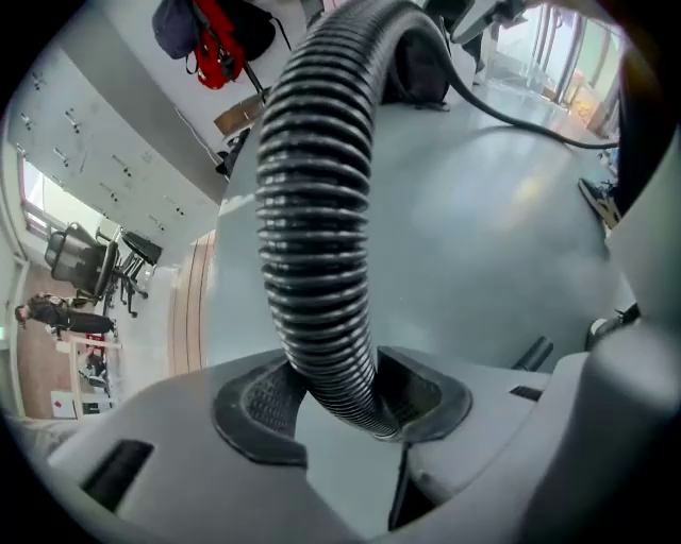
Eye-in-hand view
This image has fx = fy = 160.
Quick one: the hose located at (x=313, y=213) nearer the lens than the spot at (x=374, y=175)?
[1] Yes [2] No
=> 1
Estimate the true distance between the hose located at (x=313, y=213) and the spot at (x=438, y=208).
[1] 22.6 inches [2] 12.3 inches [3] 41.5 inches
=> 2
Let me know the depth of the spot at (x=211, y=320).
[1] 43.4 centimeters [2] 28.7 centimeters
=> 2
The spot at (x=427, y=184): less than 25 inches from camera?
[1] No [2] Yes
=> 2
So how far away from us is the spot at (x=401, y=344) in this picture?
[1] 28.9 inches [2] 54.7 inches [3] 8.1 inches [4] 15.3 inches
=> 3
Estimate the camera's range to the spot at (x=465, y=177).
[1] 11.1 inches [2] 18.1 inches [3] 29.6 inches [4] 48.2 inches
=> 1
